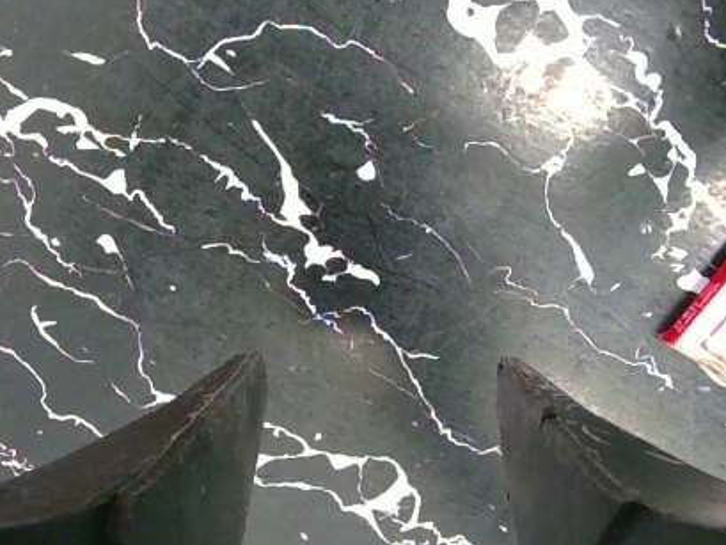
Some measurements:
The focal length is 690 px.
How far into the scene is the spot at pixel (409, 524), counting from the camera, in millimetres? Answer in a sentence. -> The camera sees the spot at pixel (409, 524) at a depth of 243 mm.
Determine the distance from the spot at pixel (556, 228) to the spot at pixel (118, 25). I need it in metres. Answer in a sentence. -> The distance from the spot at pixel (556, 228) to the spot at pixel (118, 25) is 0.152 m.
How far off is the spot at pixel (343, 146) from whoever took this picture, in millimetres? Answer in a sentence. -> In this image, the depth of the spot at pixel (343, 146) is roughly 219 mm.
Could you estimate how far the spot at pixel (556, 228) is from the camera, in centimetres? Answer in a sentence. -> Measured from the camera, the spot at pixel (556, 228) is 21.7 cm away.
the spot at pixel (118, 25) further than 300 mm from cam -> Nope
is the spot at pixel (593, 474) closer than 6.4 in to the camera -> Yep
